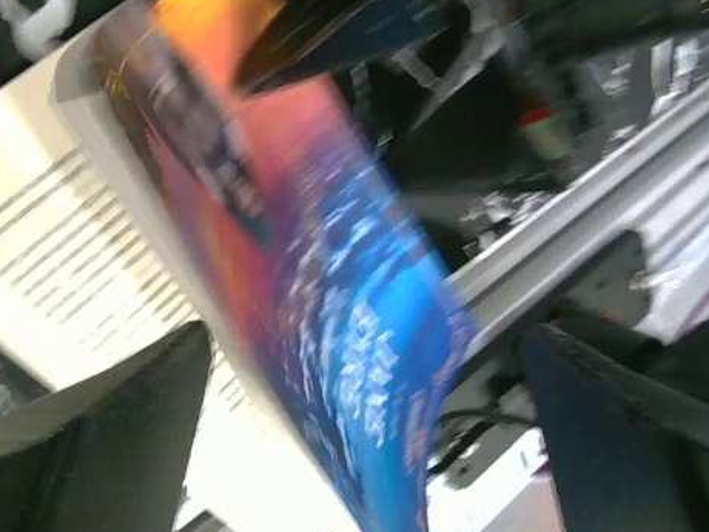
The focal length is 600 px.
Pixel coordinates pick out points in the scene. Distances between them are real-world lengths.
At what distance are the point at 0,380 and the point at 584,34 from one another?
0.23m

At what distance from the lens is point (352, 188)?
245 millimetres

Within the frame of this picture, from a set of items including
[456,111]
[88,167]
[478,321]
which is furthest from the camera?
[478,321]

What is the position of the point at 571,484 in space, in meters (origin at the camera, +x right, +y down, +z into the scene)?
(0.044, 0.044, 0.119)

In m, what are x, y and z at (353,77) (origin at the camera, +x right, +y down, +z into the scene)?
(0.000, -0.083, 0.264)

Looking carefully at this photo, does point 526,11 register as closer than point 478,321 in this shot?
Yes

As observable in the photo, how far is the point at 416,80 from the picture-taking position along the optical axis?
28.1 centimetres

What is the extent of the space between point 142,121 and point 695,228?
1.332 feet

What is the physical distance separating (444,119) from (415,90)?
0.03 meters

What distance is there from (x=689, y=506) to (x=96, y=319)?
0.689 ft

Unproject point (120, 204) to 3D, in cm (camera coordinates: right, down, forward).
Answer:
(-8.5, -2.3, 22.2)

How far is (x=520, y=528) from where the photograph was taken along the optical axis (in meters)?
0.40

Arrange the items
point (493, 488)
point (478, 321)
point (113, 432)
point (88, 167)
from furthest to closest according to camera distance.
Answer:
point (493, 488)
point (478, 321)
point (88, 167)
point (113, 432)

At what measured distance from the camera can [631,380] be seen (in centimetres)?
10.5

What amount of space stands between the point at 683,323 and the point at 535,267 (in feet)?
0.59

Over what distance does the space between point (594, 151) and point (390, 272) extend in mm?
179

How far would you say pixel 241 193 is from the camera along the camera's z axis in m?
0.21

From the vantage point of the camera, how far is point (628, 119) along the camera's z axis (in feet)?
1.22

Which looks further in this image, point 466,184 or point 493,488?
point 493,488

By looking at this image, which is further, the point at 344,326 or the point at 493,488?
the point at 493,488

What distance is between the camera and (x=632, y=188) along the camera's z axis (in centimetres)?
39.7

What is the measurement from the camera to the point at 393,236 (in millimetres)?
260

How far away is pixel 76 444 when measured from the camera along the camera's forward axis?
0.277ft
